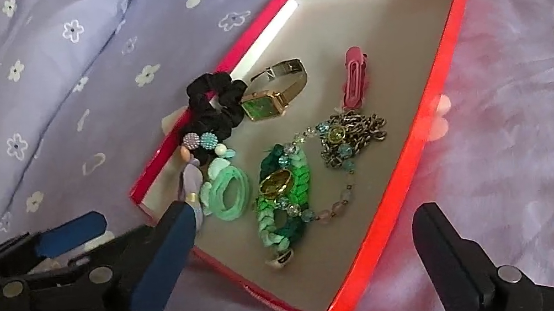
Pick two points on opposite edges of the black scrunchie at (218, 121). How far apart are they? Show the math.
True size ≈ 5.0 cm
Edges: (188, 106), (244, 110)
Size in the image = sqrt((244 - 188)^2 + (110 - 106)^2) = 56 px
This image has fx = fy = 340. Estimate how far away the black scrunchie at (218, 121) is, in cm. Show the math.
Distance = focal length * true size / size in the image = 340 * 5.0 / 56 = 30.4 cm
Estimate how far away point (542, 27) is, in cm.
19.5
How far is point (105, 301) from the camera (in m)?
0.062
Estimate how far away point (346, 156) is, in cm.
20.1
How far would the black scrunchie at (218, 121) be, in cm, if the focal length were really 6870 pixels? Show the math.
Distance = focal length * true size / size in the image = 6870 * 5.0 / 56 = 613.4 cm
